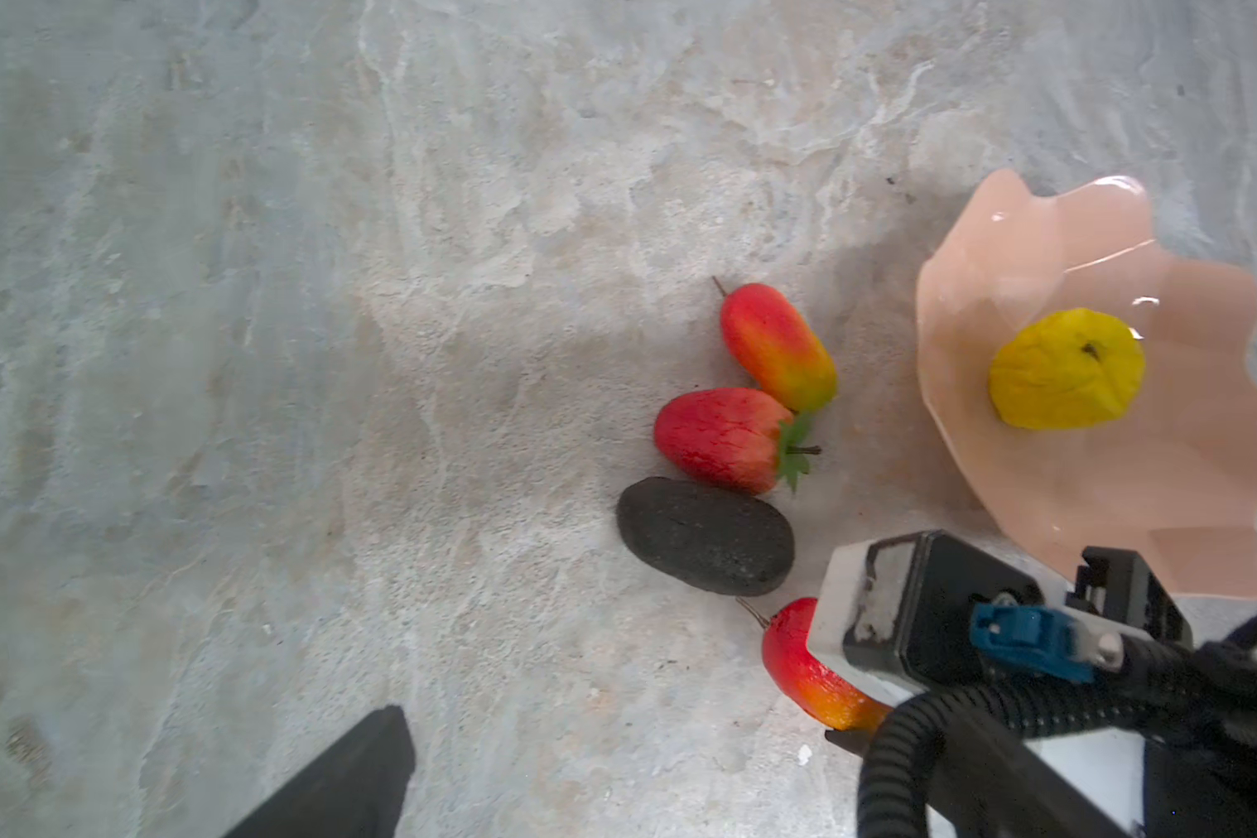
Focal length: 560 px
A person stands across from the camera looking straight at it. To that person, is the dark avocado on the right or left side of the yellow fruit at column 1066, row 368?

Right.

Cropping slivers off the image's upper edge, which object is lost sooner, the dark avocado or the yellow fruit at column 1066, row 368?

The yellow fruit.

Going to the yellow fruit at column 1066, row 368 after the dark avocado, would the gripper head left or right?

Right.

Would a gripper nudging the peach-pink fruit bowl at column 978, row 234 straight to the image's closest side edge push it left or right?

Right.

